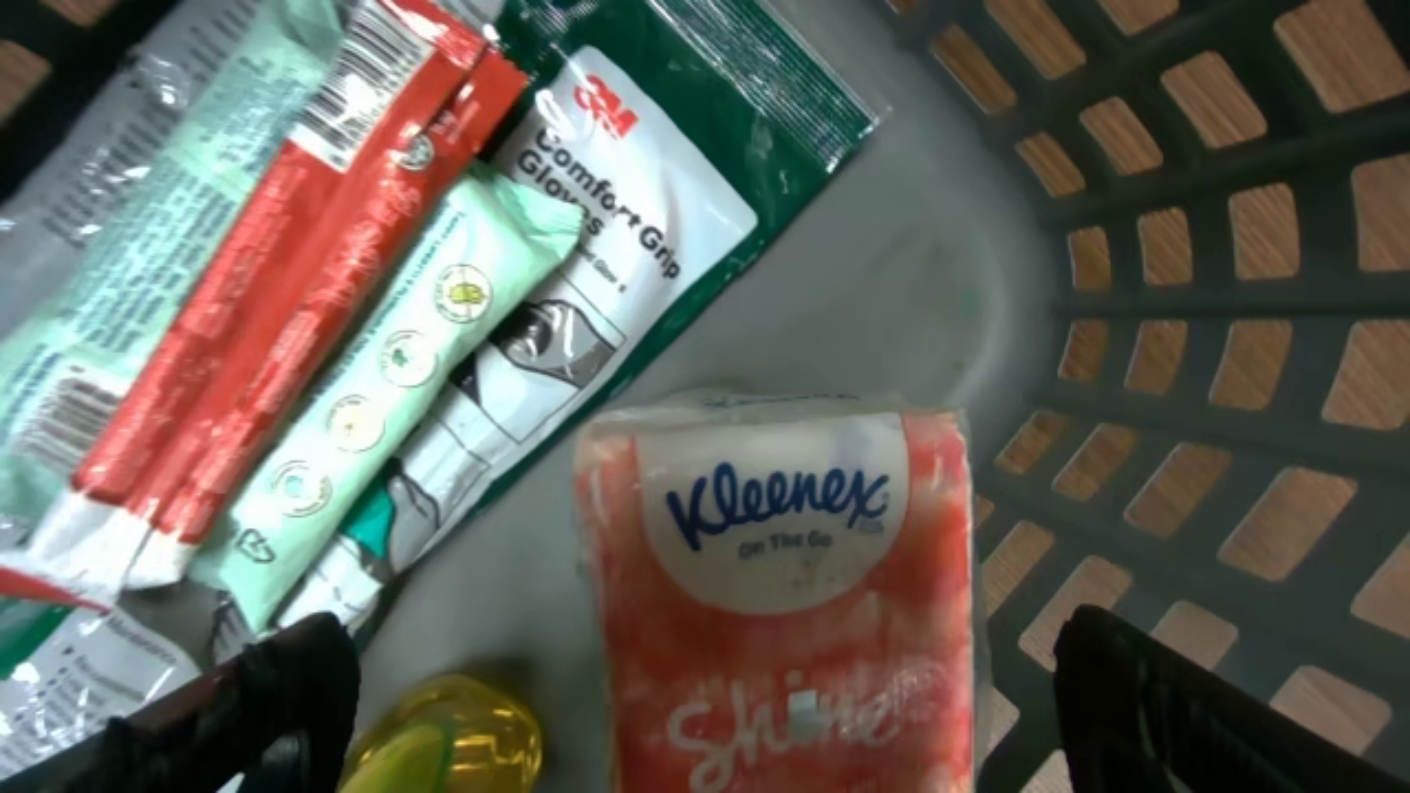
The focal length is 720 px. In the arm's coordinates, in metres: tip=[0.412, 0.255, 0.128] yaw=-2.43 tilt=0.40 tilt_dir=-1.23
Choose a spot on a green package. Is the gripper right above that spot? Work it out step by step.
Green package: pixel (501, 232)
Spot straight below the gripper: (699, 650)
Error right in the picture ~ -0.035 m
Error up in the picture ~ 0.064 m
Picture right, in the arm's axes = (cos(yaw), sin(yaw)) = (cos(-2.43), sin(-2.43)) = (-0.757, -0.653)
Picture up, in the arm's axes = (-sin(yaw), cos(yaw)) = (0.653, -0.757)
Move = error right * picture right + error up * picture up = -0.035 * (-0.757, -0.653) + 0.064 * (0.653, -0.757) = (0.068, -0.026) m
Target = tip + move = (0.412, 0.255) + (0.068, -0.026) = (0.480, 0.229) m
Distance to move = sqrt(0.068**2 + (-0.026)**2) = 0.073 m
Lined up (within 0.02 m)? 0.073 >= 0.02, so no
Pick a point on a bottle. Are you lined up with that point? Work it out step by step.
Bottle: pixel (457, 739)
Spot straight below the gripper: (699, 650)
Error right in the picture ~ -0.048 m
Error up in the picture ~ -0.055 m
Picture right, in the arm's axes = (cos(yaw), sin(yaw)) = (cos(-2.43), sin(-2.43)) = (-0.757, -0.653)
Picture up, in the arm's axes = (-sin(yaw), cos(yaw)) = (0.653, -0.757)
Move = error right * picture right + error up * picture up = -0.048 * (-0.757, -0.653) + (-0.055) * (0.653, -0.757) = (0.000, 0.073) m
Target = tip + move = (0.412, 0.255) + (0.000, 0.073) = (0.412, 0.328) m
Distance to move = sqrt(0.000**2 + 0.073**2) = 0.073 m
Lined up (within 0.02 m)? 0.073 >= 0.02, so no
